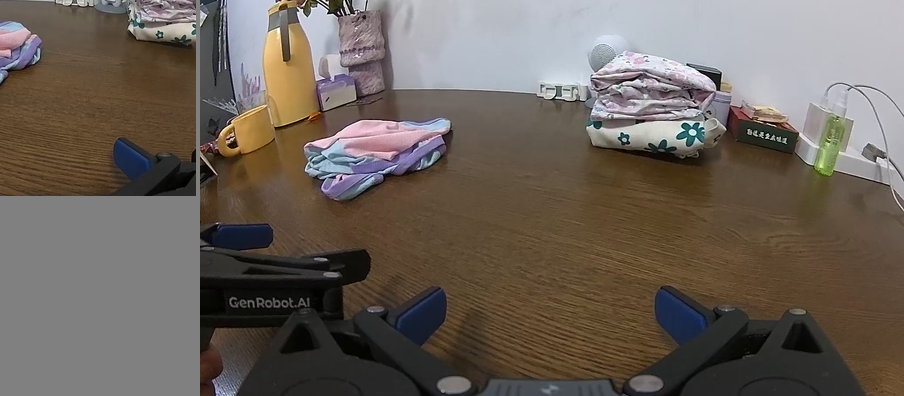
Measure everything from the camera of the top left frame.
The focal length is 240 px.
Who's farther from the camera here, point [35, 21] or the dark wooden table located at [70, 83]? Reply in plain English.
My answer is point [35, 21].
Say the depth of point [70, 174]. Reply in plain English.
Approximately 168 millimetres.
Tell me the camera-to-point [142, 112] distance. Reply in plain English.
244 millimetres, roughly.
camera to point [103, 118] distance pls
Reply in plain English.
It's 228 millimetres away.
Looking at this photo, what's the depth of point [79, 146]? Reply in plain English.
The depth is 193 millimetres.
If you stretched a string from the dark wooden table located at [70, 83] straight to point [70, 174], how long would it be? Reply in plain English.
My estimate is 126 millimetres.
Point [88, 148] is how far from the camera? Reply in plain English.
Its depth is about 192 millimetres.
